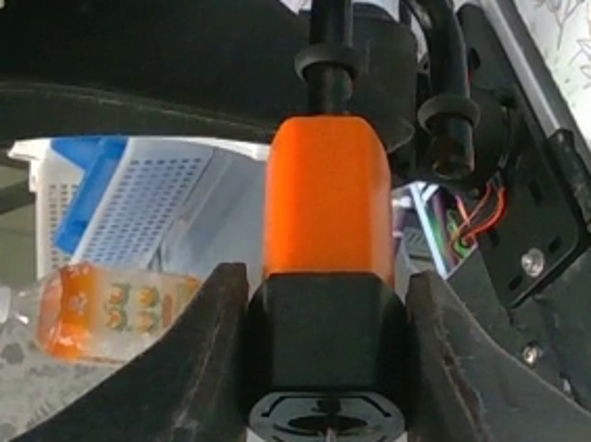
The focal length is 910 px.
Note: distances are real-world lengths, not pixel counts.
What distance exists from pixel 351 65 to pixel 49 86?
2.73 inches

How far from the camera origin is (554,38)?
1.684 ft

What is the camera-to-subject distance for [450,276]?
0.56 m

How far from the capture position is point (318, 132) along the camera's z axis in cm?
13.1

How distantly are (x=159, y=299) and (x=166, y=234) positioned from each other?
0.20 meters

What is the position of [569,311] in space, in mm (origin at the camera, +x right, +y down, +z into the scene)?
(144, 47, 471)

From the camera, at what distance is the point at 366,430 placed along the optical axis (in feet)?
0.41

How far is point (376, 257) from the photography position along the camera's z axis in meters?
0.12

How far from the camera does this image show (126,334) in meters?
0.80

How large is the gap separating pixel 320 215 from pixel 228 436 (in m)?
0.04

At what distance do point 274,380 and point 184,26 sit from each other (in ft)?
0.34

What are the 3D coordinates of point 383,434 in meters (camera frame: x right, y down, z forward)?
(0.012, 0.030, 0.127)

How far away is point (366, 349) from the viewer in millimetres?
117

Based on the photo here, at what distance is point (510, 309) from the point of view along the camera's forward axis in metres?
0.50

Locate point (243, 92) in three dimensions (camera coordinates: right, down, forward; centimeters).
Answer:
(-1.1, -2.7, 18.9)

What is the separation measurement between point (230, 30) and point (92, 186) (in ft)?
2.50

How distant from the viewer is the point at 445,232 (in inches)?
22.68

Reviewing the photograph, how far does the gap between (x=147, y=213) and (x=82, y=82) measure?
2.591 ft
